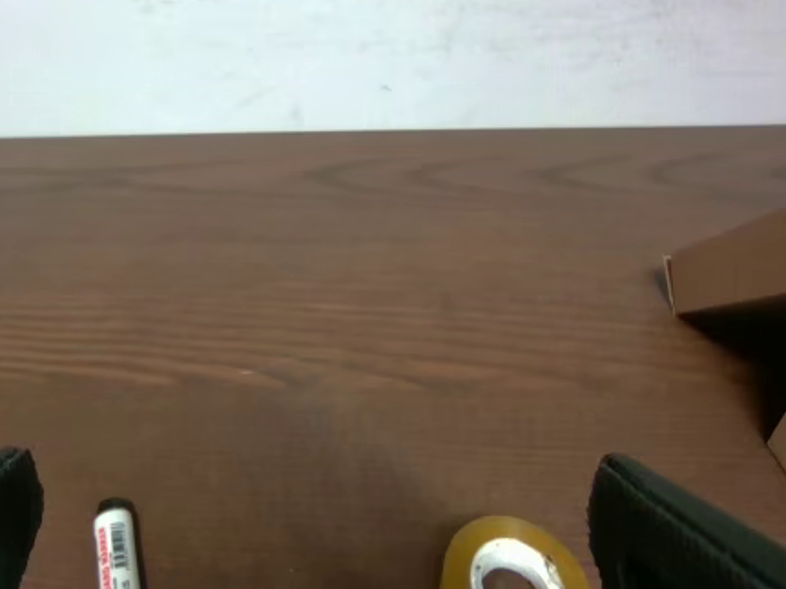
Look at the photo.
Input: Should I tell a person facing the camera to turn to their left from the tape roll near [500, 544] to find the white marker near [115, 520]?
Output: no
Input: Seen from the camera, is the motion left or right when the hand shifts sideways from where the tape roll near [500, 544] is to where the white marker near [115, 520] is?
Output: left
